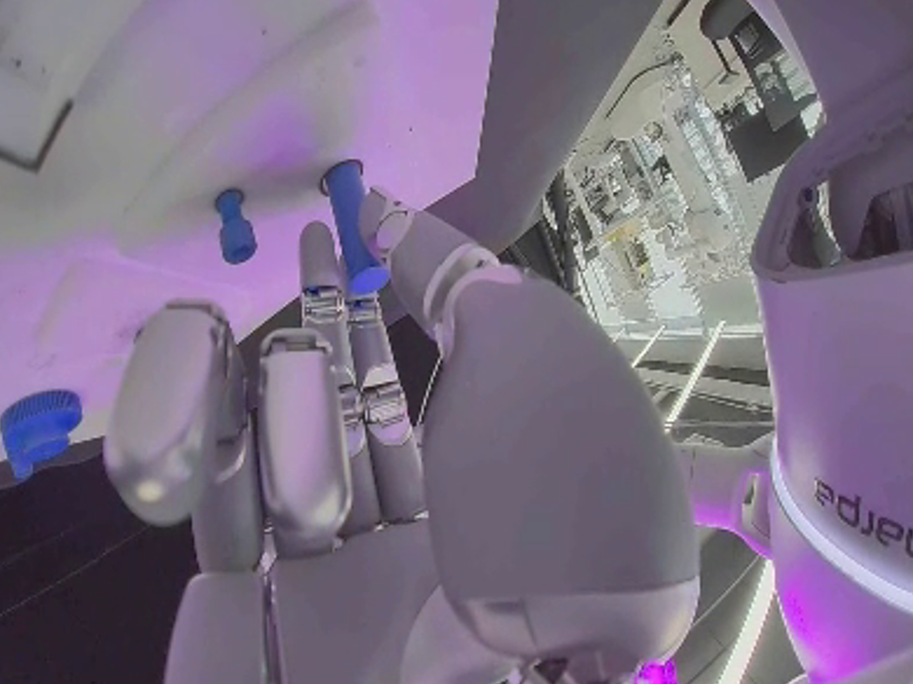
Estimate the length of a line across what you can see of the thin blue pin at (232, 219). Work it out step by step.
Real size ≈ 2.4 cm
Edges: (225, 189), (242, 260)
Size in the image = √((242 - 225)² + (260 - 189)²) = 73 px
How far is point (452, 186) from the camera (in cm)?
22.8
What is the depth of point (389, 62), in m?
0.098
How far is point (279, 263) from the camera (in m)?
0.171
